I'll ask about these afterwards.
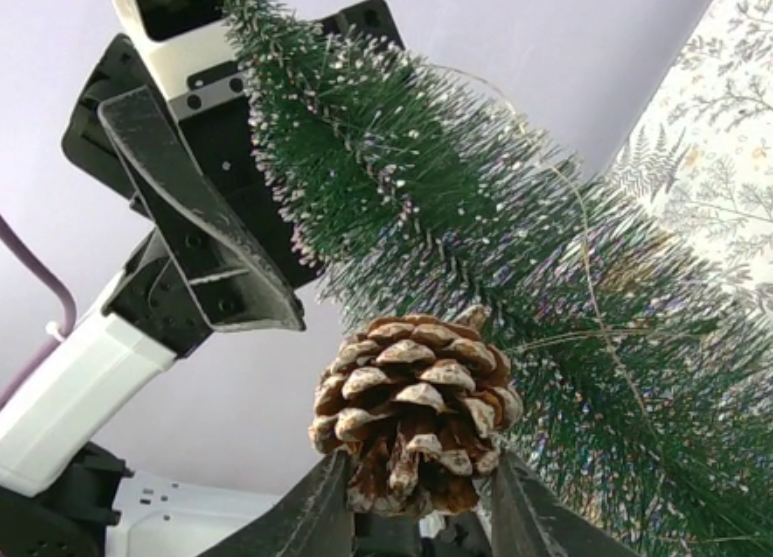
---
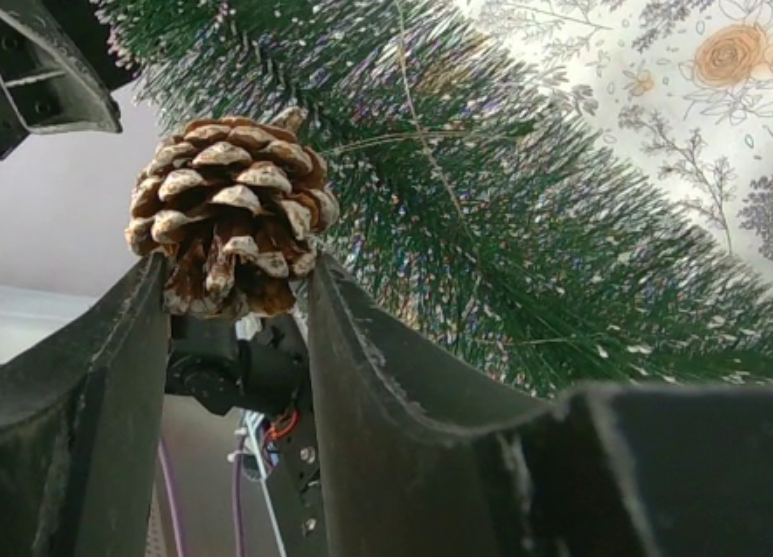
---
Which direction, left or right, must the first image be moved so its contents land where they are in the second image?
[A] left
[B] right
A
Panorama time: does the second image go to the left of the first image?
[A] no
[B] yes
A
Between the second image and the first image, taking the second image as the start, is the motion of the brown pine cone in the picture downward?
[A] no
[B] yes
B
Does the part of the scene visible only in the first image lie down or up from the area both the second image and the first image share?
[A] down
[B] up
B
